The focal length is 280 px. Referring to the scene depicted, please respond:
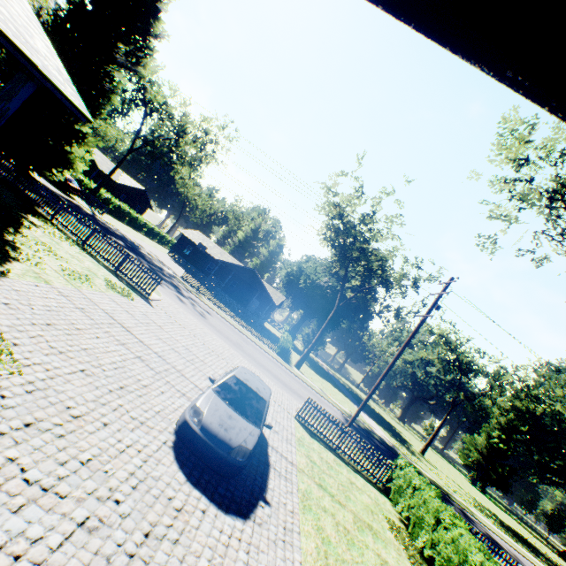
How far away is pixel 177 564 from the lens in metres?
4.10

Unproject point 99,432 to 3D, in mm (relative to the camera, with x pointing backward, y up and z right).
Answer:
(-5250, -2764, -3404)

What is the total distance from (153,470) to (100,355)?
11.8ft

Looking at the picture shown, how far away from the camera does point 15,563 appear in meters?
2.98

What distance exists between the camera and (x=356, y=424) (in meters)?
26.1

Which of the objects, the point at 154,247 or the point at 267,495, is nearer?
the point at 267,495

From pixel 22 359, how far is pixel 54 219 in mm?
14444

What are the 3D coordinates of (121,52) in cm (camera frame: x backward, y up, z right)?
(-1772, 1442, -1011)

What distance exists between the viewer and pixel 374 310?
3294cm

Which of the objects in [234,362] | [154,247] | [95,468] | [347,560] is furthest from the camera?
[154,247]

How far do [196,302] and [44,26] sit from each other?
63.0 ft

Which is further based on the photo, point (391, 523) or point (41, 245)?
point (41, 245)

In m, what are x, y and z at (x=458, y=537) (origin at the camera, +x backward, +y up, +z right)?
(-9.16, -8.23, 5.68)

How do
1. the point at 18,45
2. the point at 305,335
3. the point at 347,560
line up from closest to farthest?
1. the point at 18,45
2. the point at 347,560
3. the point at 305,335

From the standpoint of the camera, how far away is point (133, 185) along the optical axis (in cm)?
4978

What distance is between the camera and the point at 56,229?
1524 cm

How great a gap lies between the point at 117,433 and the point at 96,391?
121 centimetres

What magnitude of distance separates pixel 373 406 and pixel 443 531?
200 feet

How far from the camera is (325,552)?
663cm

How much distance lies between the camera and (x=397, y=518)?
11812 millimetres

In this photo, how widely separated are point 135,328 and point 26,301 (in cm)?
371

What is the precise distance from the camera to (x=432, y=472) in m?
32.4

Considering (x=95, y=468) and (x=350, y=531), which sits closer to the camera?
(x=95, y=468)
